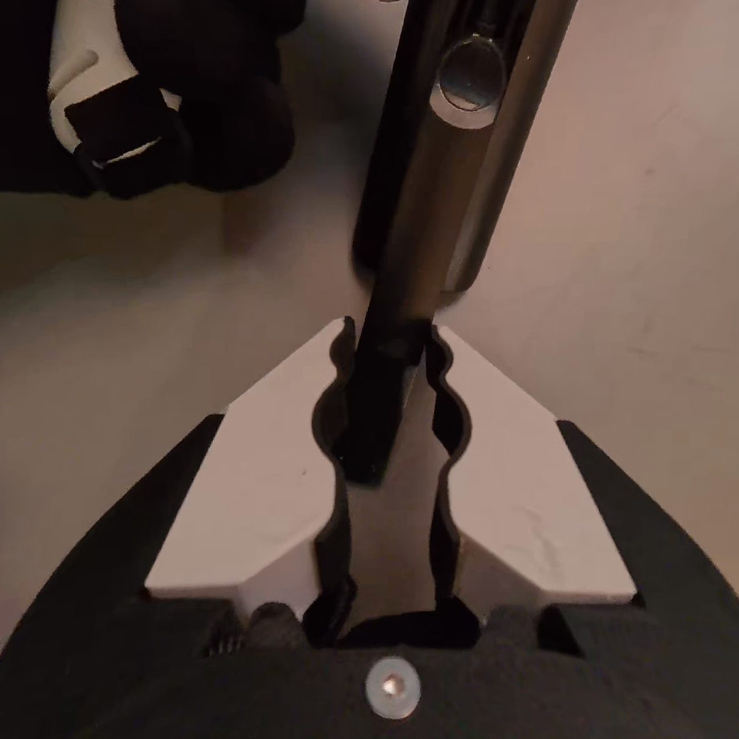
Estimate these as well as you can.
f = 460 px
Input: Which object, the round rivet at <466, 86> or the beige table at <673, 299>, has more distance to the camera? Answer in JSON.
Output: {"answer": "beige table"}
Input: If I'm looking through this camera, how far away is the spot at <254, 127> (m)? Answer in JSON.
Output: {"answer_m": 0.122}
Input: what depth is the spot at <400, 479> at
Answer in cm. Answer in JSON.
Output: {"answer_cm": 15.0}
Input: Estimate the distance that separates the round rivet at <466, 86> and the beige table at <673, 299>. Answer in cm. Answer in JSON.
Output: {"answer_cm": 11.0}
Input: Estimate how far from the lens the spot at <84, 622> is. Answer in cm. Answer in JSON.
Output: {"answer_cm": 6.0}
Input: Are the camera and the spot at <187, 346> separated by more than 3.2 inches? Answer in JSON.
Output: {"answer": true}
